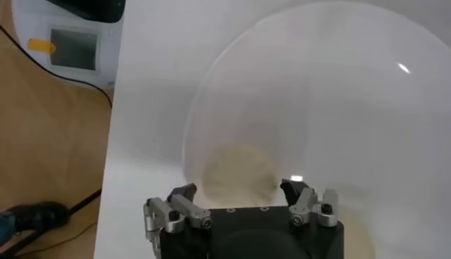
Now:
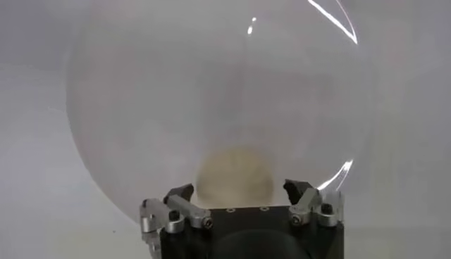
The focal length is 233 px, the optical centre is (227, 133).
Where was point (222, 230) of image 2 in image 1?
on the gripper
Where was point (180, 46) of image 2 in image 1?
[279, 108]
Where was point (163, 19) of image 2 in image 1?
[265, 84]
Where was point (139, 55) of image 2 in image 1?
[241, 117]
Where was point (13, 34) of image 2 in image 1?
[140, 100]
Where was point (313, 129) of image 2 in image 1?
[413, 193]
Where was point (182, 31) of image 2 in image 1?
[282, 94]
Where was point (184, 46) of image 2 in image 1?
[283, 108]
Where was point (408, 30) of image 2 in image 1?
out of view
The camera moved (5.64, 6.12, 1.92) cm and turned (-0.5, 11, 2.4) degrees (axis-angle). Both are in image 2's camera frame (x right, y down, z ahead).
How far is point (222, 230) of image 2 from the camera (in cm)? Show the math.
Match in image 1: it moves with the camera, so can't triangulate
Depth by eye ≈ 14.5 cm
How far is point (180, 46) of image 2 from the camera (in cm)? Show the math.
Match in image 1: (279, 108)
Lens distortion: small
Without the rotation = (279, 108) rotated by (0.5, -11, -2.4) degrees = (232, 105)
Disparity in y = 105 − 46 = 59 px
Pixels from centre = 105 − 133 = -28 px
Depth = (focal length × move down − pixels from centre × move ahead) / disparity = (233 × 6.12 − (-28) × 1.92) / 59 = (1425.96 − (-53.76)) / 59 = 1479.72 / 59 = 25.1 cm
